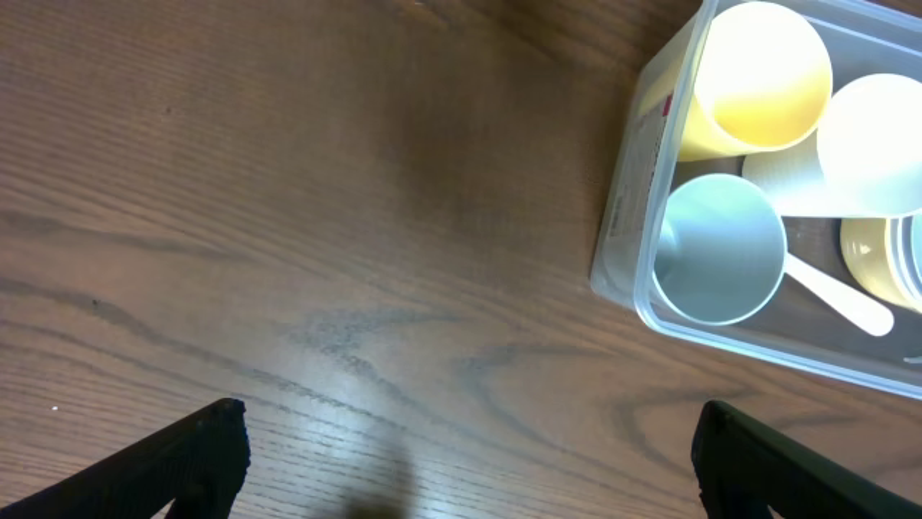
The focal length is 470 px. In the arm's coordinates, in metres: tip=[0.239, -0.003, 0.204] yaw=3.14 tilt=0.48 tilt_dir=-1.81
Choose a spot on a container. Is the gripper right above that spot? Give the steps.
Container: pixel (798, 336)
Going straight down, the gripper lands at: (424, 313)
Error right in the picture ~ 0.269 m
Error up in the picture ~ -0.019 m
Picture right, in the arm's axes = (cos(yaw), sin(yaw)) = (cos(3.14), sin(3.14)) = (-1.000, 0.002)
Picture up, in the arm's axes = (-sin(yaw), cos(yaw)) = (-0.002, -1.000)
Move = error right * picture right + error up * picture up = 0.269 * (-1.000, 0.002) + (-0.019) * (-0.002, -1.000) = (-0.269, 0.020) m
Target = tip + move = (0.239, -0.003) + (-0.269, 0.020) = (-0.030, 0.017) m
Length of the move = sqrt((-0.269)**2 + 0.020**2) = 0.270 m
Lined up (within 0.02 m)? 0.270 >= 0.02, so no
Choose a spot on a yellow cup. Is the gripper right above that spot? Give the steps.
Yellow cup: pixel (764, 84)
Going straight down, the gripper lands at: (424, 313)
Error right in the picture ~ 0.186 m
Error up in the picture ~ 0.134 m
Picture right, in the arm's axes = (cos(yaw), sin(yaw)) = (cos(3.14), sin(3.14)) = (-1.000, 0.002)
Picture up, in the arm's axes = (-sin(yaw), cos(yaw)) = (-0.002, -1.000)
Move = error right * picture right + error up * picture up = 0.186 * (-1.000, 0.002) + 0.134 * (-0.002, -1.000) = (-0.186, -0.134) m
Target = tip + move = (0.239, -0.003) + (-0.186, -0.134) = (0.053, -0.137) m
Length of the move = sqrt((-0.186)**2 + (-0.134)**2) = 0.229 m
Lined up (within 0.02 m)? 0.229 >= 0.02, so no
